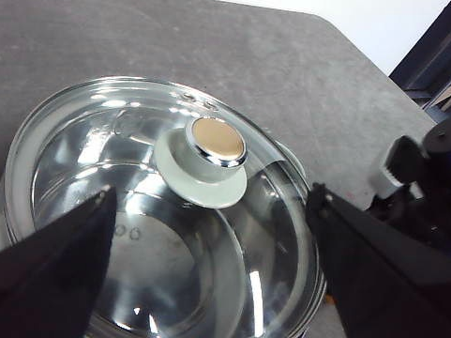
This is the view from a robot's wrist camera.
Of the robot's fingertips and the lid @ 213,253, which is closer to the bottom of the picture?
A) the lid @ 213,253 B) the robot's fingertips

A)

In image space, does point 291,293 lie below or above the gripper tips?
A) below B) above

A)

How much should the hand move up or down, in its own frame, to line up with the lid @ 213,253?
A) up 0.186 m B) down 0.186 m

B)

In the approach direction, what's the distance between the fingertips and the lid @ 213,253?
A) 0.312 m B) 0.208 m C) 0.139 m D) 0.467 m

B)

